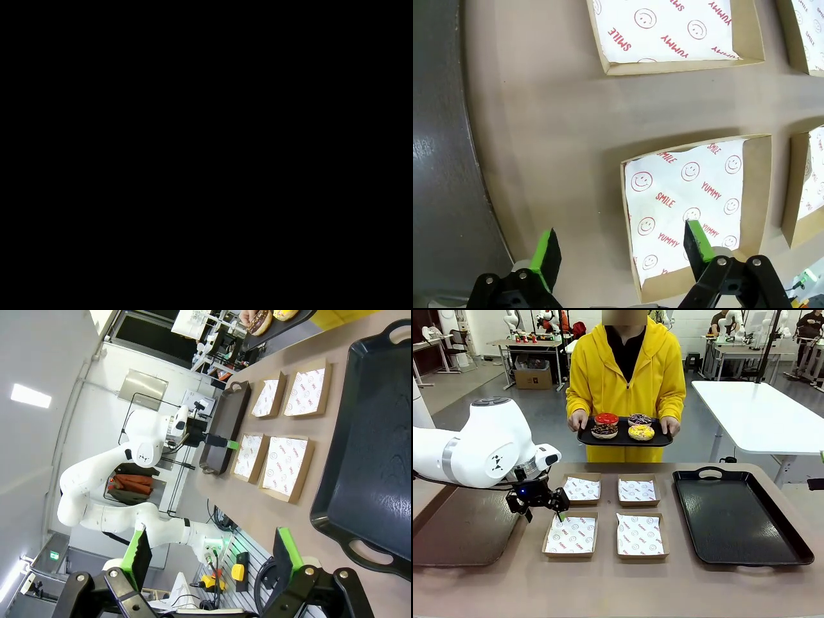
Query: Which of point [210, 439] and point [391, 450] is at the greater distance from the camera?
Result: point [210, 439]
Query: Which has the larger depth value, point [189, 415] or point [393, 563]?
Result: point [189, 415]
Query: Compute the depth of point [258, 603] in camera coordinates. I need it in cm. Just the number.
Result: 65.8
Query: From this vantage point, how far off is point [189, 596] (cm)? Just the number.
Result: 101.3
